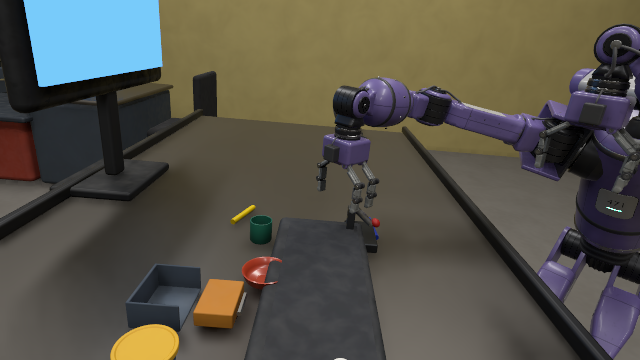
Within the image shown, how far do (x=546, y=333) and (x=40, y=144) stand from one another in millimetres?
3687

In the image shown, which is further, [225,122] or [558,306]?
[225,122]

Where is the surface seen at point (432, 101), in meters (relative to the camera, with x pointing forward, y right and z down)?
(1.049, 0.312, -0.218)

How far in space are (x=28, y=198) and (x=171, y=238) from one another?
2798 mm

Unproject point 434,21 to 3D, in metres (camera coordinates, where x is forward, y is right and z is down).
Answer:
(4.804, 1.454, -2.012)

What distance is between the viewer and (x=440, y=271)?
90.9cm

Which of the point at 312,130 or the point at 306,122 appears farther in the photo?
the point at 306,122

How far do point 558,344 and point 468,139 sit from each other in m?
4.984

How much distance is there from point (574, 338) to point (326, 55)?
4.710 m

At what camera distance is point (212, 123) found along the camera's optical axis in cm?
212.9

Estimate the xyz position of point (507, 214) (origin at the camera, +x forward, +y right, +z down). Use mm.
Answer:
(3459, 1715, 315)

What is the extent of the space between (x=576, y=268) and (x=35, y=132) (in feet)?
12.242

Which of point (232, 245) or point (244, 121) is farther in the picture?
point (244, 121)

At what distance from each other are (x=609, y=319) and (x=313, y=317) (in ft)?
3.441

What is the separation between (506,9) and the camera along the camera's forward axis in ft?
15.549

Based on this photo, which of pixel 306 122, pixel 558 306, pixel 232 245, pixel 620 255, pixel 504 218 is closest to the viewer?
pixel 558 306

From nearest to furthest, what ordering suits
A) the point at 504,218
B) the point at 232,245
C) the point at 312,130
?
the point at 232,245, the point at 312,130, the point at 504,218

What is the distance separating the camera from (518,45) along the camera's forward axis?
16.025 ft

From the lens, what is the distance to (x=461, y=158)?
5.112 meters

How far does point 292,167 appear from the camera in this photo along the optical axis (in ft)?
5.033

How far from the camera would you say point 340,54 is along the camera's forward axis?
16.290 feet

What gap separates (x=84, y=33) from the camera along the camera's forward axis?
3.144 ft

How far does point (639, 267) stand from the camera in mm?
1216
